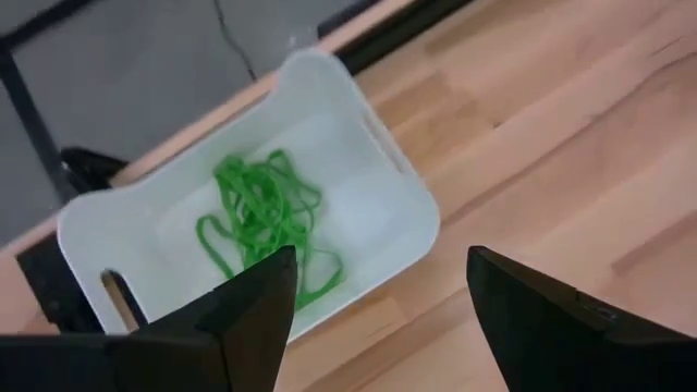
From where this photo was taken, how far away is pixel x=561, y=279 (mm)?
Around 261 millimetres.
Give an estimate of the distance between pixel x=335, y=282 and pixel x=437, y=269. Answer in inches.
Around 3.1 inches.
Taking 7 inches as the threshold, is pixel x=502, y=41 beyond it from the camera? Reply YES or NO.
YES.
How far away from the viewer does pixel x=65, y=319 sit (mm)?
Around 263 millimetres.
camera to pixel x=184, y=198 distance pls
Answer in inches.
Around 11.2 inches.
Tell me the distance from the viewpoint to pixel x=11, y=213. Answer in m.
Around 1.207 metres.
